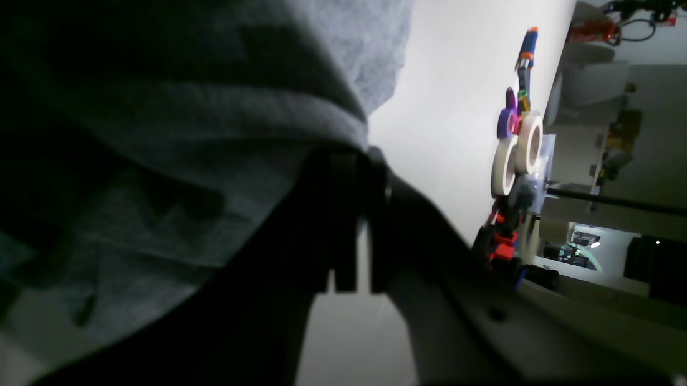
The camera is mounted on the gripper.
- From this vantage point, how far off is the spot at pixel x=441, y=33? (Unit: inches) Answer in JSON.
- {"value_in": 13.2}
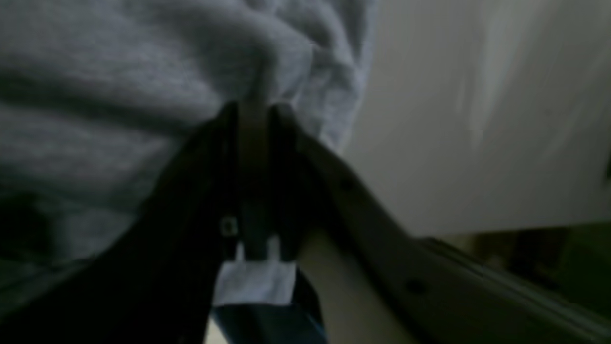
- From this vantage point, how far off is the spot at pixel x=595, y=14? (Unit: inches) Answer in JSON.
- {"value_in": 15.0}
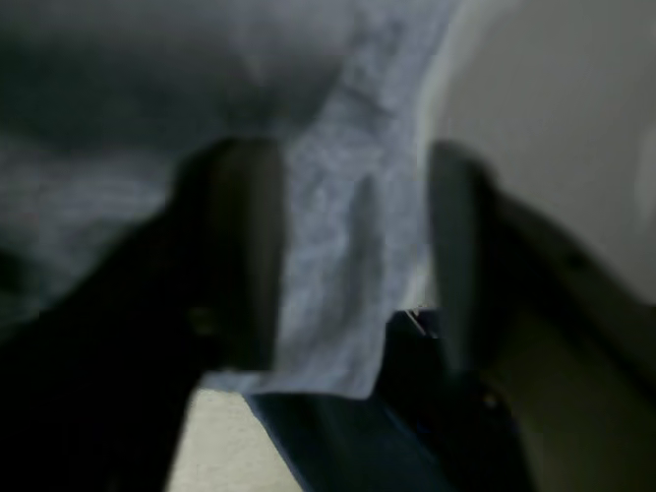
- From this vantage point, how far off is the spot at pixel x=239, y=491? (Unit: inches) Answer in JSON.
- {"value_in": 49.9}
